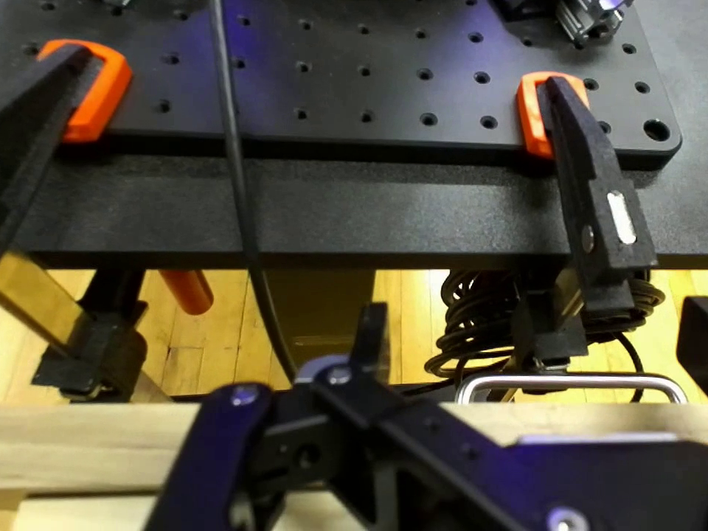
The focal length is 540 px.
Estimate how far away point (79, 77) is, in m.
0.191
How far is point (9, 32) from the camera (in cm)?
21.1
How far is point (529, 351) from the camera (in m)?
0.244
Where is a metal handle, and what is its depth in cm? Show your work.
Location: (587, 380)
Endpoints: (458, 388), (681, 388)
Span in the image = 681 - 458 = 223 px
Real span ≈ 10.3 cm
Depth = focal length · real span / span in the image = 540 · 10.3 / 223 = 24.9 cm
